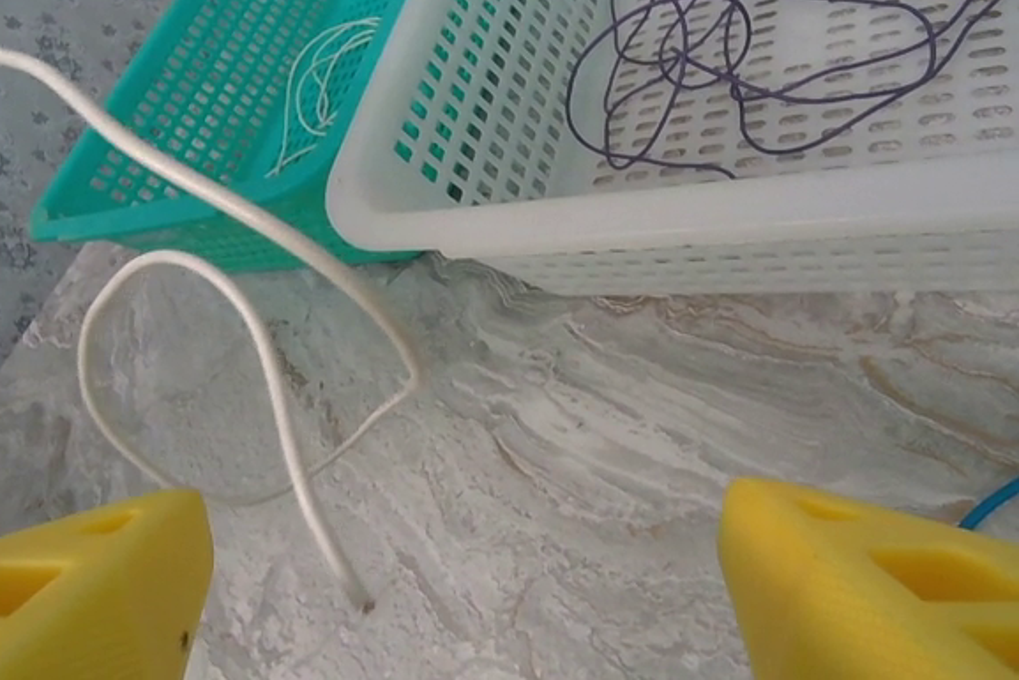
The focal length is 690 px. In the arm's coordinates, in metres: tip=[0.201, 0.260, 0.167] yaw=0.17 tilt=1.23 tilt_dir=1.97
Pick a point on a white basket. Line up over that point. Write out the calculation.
White basket: pixel (460, 163)
Going straight down, the gripper lands: below the picture
Gap right in the picture ≈ -0.049 m
Gap up in the picture ≈ 0.179 m
Picture right, in the arm's axes = (cos(yaw), sin(yaw)) = (cos(0.17), sin(0.17)) = (0.986, 0.169)
Picture up, in the arm's axes = (-sin(yaw), cos(yaw)) = (-0.169, 0.986)
Move = gap right × picture right + gap up × picture up = -0.049 × (0.986, 0.169) + 0.179 × (-0.169, 0.986) = (-0.079, 0.168) m
Target = tip + move = (0.201, 0.260) + (-0.079, 0.168) = (0.122, 0.428) m
Distance to move = √((-0.079)² + 0.168²) = 0.186 m
Lined up already (within 0.02 m)? 0.186 ≥ 0.02, so no
